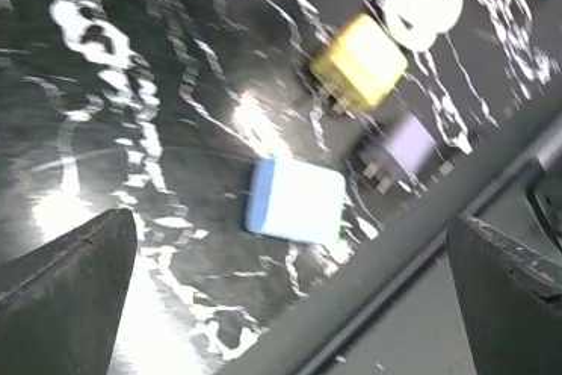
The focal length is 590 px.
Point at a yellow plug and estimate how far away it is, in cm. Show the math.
Location: (358, 62)
Edges: (322, 100), (390, 40)
Span in pixels = √((390 − 322)² + (100 − 40)²) = 91 px
Actual span ≈ 5.6 cm
Depth = focal length × actual span / span in pixels = 590 × 5.6 / 91 = 36.3 cm
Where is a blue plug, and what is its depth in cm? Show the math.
Location: (298, 200)
Edges: (249, 193), (341, 208)
Span in pixels = √((341 − 249)² + (208 − 193)²) = 93 px
Actual span ≈ 5.1 cm
Depth = focal length × actual span / span in pixels = 590 × 5.1 / 93 = 32.4 cm
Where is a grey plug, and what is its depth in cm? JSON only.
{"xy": [404, 148], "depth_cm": 35.4}
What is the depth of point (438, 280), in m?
0.385
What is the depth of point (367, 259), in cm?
36.7
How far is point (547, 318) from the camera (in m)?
0.092
